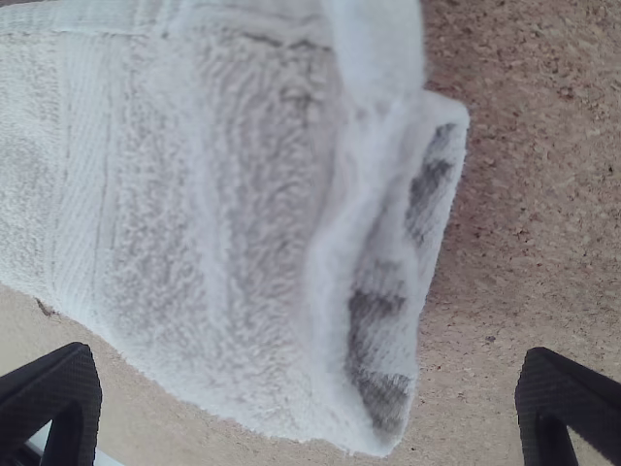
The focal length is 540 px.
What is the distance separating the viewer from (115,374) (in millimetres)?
200

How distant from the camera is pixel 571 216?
0.310ft

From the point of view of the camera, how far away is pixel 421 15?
9.0 cm

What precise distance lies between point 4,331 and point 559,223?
0.275 metres

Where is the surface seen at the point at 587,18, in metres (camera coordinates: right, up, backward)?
(0.048, 0.041, -0.076)

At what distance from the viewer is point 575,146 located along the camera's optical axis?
8.8 centimetres

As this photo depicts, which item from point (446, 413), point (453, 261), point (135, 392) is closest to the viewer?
point (453, 261)

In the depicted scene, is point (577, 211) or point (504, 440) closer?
point (577, 211)

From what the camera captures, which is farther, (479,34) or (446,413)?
(446,413)

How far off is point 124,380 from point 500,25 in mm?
186

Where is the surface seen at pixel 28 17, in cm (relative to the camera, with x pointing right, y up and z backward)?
(-7.1, 5.6, -10.0)

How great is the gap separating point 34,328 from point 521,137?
225 mm

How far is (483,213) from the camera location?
0.102m

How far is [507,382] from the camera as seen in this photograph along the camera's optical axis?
0.390 ft

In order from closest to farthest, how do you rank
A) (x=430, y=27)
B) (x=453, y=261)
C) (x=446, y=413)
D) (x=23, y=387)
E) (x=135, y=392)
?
(x=23, y=387)
(x=430, y=27)
(x=453, y=261)
(x=446, y=413)
(x=135, y=392)

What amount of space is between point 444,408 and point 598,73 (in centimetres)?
9.2

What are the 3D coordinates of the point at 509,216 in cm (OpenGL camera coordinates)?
(3.8, 0.6, -10.0)

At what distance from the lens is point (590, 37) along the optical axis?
0.253 ft

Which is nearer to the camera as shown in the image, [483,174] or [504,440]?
[483,174]

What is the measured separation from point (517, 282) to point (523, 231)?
0.040 feet

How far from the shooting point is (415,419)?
13.8 centimetres

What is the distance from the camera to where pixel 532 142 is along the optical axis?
92mm

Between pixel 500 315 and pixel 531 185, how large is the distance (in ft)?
0.103
